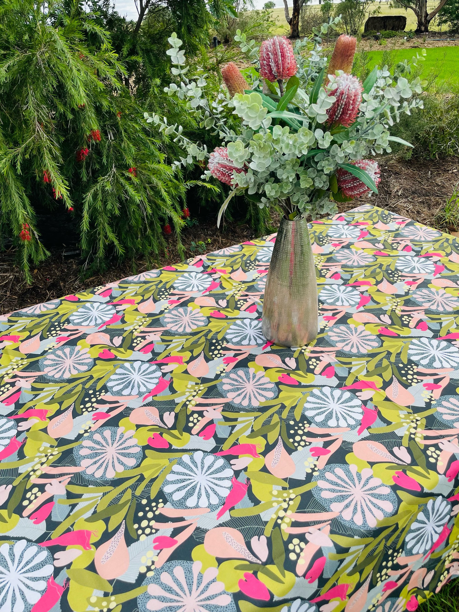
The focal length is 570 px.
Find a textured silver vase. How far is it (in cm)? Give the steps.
Location: (291, 288)
Endpoints: (289, 346), (294, 220)
Size in the image = √((294 − 289)² + (346 − 220)²) = 126 px
Physical size ≈ 27.7 cm
Depth = focal length × physical size ÷ size in the image = 570 × 27.7 ÷ 126 = 125.3 cm
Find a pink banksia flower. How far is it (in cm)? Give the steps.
Location: (345, 101)
Endpoints: (340, 125), (351, 74)
Size in the image = √((351 − 340)² + (125 − 74)²) = 52 px
Physical size ≈ 9.0 cm
Depth = focal length × physical size ÷ size in the image = 570 × 9.0 ÷ 52 = 98.7 cm
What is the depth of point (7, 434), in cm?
110.9
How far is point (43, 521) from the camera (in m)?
0.952
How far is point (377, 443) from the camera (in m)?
1.066
